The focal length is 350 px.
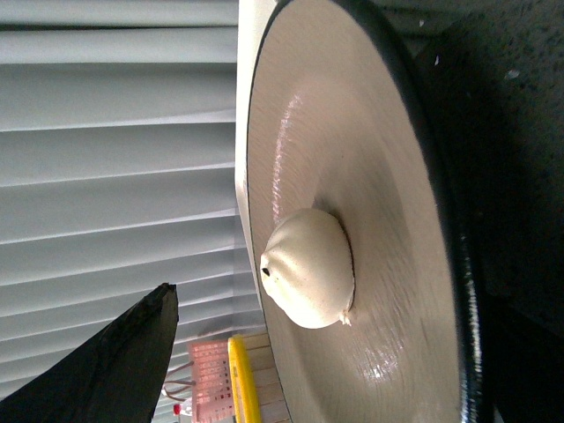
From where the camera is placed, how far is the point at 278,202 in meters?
0.232

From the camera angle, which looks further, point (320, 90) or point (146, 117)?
point (146, 117)

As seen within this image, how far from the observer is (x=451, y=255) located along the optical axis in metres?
0.061

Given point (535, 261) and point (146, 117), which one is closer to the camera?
point (535, 261)

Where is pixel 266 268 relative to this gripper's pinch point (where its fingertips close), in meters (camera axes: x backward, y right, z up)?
(-0.059, -0.015, -0.001)

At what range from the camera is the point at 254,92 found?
19.2 cm

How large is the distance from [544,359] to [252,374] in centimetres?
33.9

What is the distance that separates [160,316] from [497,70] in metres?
0.115

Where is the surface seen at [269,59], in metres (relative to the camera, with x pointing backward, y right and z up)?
(-0.161, -0.006, 0.072)

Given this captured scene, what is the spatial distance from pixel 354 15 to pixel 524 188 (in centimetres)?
6.7

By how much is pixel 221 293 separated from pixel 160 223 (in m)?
0.439

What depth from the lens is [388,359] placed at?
0.133 m

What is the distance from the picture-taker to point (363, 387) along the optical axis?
0.157 meters

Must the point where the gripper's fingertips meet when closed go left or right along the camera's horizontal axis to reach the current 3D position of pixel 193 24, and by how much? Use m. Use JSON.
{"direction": "left", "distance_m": 0.131}

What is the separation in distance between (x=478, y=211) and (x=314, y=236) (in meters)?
0.063

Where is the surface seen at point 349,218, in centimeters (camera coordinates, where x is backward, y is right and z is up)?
(-15.4, 2.9, -0.1)

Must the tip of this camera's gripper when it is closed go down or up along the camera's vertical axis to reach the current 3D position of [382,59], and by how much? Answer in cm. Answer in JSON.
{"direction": "up", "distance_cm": 5.3}

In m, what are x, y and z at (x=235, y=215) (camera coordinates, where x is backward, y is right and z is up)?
(-0.835, -0.110, 0.001)

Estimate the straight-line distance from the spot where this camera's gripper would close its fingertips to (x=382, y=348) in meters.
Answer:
0.057

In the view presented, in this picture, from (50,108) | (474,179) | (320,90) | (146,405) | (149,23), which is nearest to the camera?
(146,405)

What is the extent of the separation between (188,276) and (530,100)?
0.981m

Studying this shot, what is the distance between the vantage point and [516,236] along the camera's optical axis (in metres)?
0.102

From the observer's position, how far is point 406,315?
0.377 feet

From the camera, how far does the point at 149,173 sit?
2.151 ft

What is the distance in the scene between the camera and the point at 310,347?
221 millimetres

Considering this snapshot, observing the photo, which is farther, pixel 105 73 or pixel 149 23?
pixel 105 73

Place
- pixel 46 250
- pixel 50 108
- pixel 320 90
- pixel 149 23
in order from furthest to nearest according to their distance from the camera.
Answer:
pixel 46 250 → pixel 50 108 → pixel 149 23 → pixel 320 90
